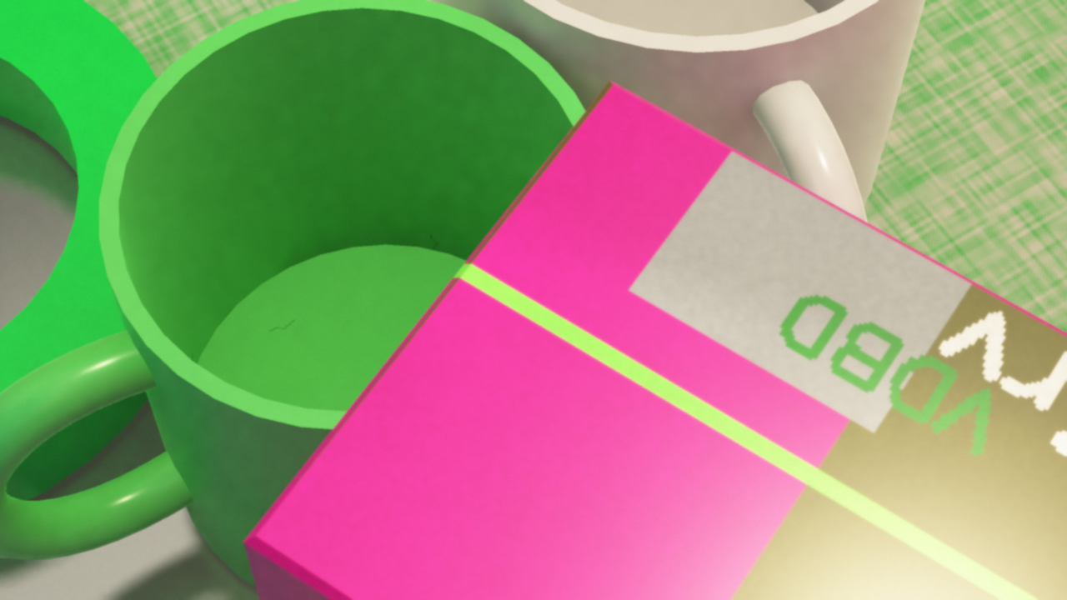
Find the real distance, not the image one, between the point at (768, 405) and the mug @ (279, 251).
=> 229 mm
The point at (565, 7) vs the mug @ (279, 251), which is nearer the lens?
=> The point at (565, 7)
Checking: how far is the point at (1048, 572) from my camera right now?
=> 173 mm
